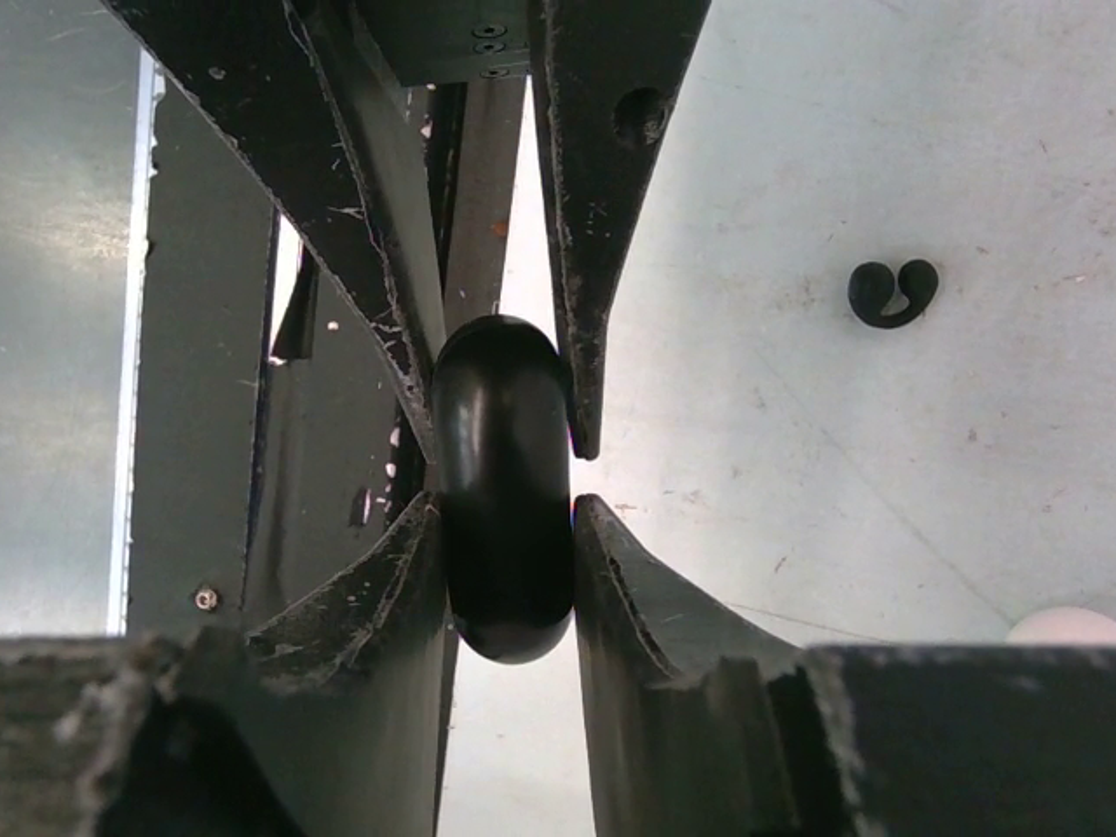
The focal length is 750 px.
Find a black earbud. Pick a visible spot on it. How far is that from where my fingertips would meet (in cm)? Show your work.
Where the fingertips would meet: at (510, 510), depth ≈ 14.9 cm
Black earbud: at (869, 288), depth ≈ 24.2 cm
Ahead = object depth - fingertip depth = 24.2 - 14.9 = 9.3 cm
Right of the fingertips ≈ 11.6 cm
Down from the fingertips ≈ -6.0 cm
Distance = √(ahead² + right² + down²) = √(9.3² + 11.6² + (-6.0)²) = 16.0 cm
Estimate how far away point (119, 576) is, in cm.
33.0
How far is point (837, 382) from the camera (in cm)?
25.6
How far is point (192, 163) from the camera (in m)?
0.301
